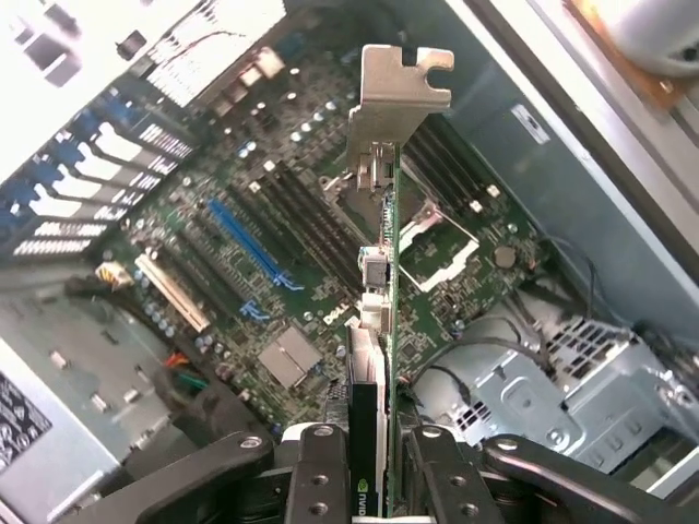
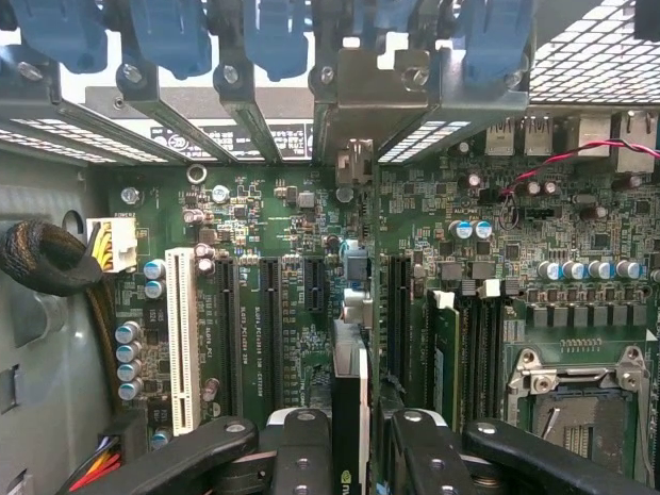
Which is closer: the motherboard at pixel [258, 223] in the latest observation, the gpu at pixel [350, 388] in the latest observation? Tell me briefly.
The gpu, it seems.
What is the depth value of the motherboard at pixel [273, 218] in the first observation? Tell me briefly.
About 393 millimetres.
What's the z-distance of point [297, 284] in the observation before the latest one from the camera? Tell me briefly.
About 398 millimetres from the camera.
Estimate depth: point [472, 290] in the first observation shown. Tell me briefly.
Around 400 millimetres.
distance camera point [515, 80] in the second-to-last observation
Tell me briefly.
244 millimetres.
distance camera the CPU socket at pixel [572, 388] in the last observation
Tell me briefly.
The CPU socket at pixel [572, 388] in the last observation sits about 212 millimetres away.
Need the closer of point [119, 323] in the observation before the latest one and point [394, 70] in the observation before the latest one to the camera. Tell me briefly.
Point [394, 70] in the observation before the latest one, by the look of it.
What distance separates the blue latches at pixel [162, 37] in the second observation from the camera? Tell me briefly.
Somewhere near 76 millimetres.
